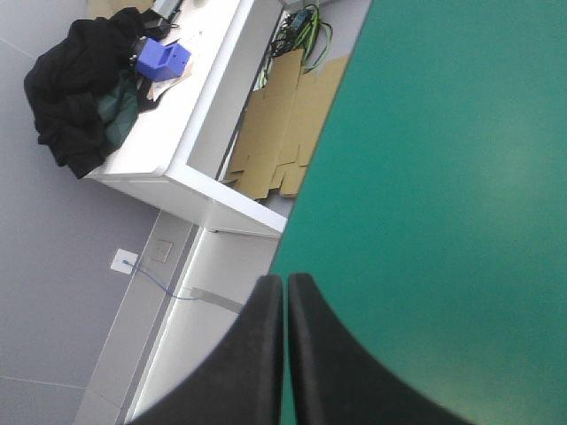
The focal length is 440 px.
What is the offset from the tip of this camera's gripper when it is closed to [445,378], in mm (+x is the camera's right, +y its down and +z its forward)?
(80, 61, 99)

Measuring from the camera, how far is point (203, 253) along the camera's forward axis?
70.27 inches

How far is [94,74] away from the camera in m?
1.231

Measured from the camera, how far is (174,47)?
1.201 metres

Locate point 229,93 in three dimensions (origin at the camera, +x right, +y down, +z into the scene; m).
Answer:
(-0.221, -0.427, 1.917)

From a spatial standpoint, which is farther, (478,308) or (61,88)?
(61,88)

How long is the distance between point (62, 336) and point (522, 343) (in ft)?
6.001

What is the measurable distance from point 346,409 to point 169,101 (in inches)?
48.21

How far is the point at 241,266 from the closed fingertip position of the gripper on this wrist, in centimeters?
149.7

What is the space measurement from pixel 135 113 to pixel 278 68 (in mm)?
823

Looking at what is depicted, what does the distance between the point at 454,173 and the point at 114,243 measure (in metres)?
1.759

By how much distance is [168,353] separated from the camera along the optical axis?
64.91 inches

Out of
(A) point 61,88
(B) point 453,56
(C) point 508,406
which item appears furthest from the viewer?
(A) point 61,88

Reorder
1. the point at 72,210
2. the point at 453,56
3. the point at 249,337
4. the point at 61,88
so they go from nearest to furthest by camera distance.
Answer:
1. the point at 249,337
2. the point at 453,56
3. the point at 61,88
4. the point at 72,210

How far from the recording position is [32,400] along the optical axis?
1.628 m

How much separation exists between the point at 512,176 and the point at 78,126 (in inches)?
49.17

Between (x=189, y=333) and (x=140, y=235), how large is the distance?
510mm

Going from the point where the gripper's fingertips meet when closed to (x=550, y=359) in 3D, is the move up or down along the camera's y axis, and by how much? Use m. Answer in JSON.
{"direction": "down", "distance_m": 0.043}

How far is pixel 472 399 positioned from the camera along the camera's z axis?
0.207m

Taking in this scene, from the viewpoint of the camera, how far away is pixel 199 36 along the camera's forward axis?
49.86 inches

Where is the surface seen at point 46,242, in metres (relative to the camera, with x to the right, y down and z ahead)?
(-0.866, 0.191, 1.639)

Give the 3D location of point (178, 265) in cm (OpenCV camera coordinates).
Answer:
(-40.9, 30.0, 176.2)

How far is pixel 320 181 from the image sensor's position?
0.340m

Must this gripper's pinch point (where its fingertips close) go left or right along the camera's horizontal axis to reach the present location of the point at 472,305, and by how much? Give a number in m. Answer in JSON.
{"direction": "right", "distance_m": 0.096}

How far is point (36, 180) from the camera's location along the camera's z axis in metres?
1.607

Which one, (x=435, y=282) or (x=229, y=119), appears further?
(x=229, y=119)

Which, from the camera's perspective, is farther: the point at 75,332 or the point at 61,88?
the point at 75,332
